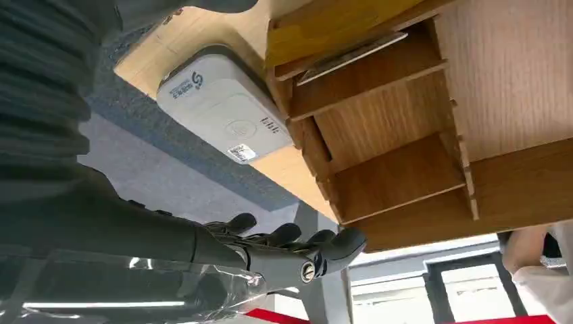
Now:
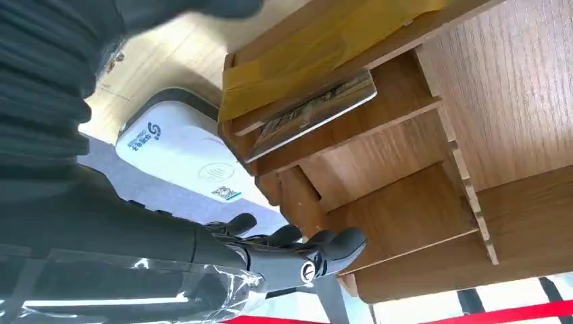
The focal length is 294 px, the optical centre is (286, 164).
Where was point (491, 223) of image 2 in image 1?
[476, 188]
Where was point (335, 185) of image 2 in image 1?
[345, 147]
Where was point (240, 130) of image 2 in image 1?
[282, 75]
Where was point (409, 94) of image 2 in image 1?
[422, 56]
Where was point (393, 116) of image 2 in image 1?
[408, 73]
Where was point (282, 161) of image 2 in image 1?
[313, 105]
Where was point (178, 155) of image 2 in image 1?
[211, 107]
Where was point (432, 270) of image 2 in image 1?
[422, 225]
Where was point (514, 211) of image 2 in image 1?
[496, 179]
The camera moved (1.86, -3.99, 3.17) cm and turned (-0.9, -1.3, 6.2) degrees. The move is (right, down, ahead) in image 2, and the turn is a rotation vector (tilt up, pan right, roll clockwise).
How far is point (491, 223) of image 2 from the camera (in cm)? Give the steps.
Match in image 1: (476, 188)
Lens distortion: small
Without the rotation = (476, 188) rotated by (0.9, 1.3, -6.2) degrees = (487, 162)
Shift in y = 162 - 223 = -61 px
Pixels from centre = 162 - 164 = -2 px
Depth = (focal length × move down - pixels from centre × move ahead) / shift = (294 × (-3.99) - (-2) × 3.17) / (-61) = (-1173.06 - (-6.34)) / (-61) = -1166.72 / (-61) = 19.1 cm
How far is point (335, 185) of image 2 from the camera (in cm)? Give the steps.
Match in image 1: (345, 147)
Lens distortion: small
Without the rotation = (345, 147) rotated by (0.9, 1.3, -6.2) degrees = (350, 136)
Shift in y = 136 - 185 = -49 px
Pixels from centre = 136 - 164 = -28 px
Depth = (focal length × move down - pixels from centre × move ahead) / shift = (294 × (-3.99) - (-28) × 3.17) / (-49) = (-1173.06 - (-88.76)) / (-49) = -1084.3 / (-49) = 22.1 cm
